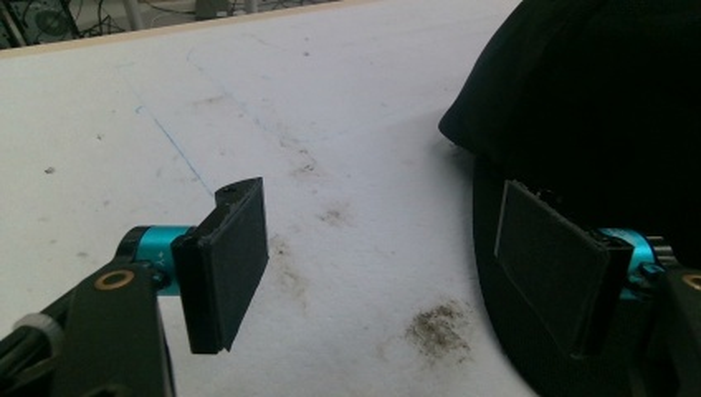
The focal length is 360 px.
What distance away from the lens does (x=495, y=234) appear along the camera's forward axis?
0.603 ft

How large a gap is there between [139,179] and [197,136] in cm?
4.8

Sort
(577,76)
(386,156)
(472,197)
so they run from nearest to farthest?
(577,76) → (472,197) → (386,156)

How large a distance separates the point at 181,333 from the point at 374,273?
0.08 m

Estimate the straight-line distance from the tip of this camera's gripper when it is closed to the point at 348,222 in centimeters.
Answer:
7.7

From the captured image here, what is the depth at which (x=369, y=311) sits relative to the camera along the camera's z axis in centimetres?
15.3

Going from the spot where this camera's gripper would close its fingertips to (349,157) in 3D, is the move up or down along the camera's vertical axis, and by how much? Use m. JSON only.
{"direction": "up", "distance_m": 0.034}

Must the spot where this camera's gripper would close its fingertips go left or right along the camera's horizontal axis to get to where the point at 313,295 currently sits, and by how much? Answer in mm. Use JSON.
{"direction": "left", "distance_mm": 26}

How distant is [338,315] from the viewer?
0.494ft

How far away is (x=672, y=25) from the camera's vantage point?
145 millimetres

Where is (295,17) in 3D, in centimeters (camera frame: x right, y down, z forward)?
(-6.4, -20.9, 41.1)

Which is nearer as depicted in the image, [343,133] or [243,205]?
[243,205]

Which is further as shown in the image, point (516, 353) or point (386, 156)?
point (386, 156)

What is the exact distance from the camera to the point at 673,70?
0.475 feet

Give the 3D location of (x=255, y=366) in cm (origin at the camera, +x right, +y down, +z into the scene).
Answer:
(-3.5, 6.2, 13.2)

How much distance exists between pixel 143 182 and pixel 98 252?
4.8 centimetres

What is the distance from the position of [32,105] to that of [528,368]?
1.071 ft

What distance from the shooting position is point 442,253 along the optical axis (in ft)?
0.59

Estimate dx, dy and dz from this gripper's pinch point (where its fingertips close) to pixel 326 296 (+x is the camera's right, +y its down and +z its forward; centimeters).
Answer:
(-2.0, 3.5, 4.3)

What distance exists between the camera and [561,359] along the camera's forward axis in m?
0.13

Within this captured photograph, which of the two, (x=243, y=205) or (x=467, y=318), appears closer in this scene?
(x=243, y=205)

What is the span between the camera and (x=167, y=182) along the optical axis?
0.20 meters

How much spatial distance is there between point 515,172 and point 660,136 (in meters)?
0.06

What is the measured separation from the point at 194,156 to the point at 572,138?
206mm

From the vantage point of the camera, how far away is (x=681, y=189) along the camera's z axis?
0.490ft

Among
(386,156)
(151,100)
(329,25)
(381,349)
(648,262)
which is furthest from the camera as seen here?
(329,25)

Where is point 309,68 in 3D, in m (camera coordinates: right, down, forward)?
(-0.036, -0.116, 0.319)
